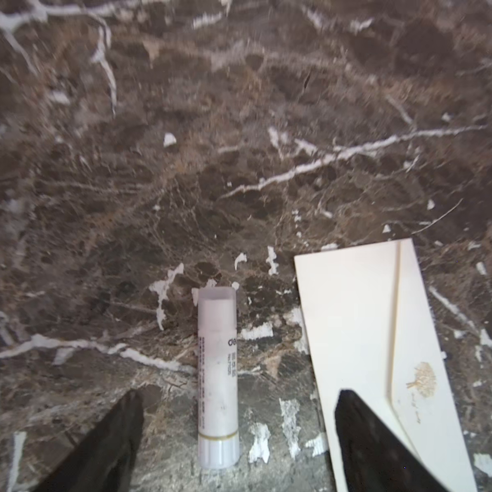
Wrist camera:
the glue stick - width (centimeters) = 2.4
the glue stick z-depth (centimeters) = 16.6
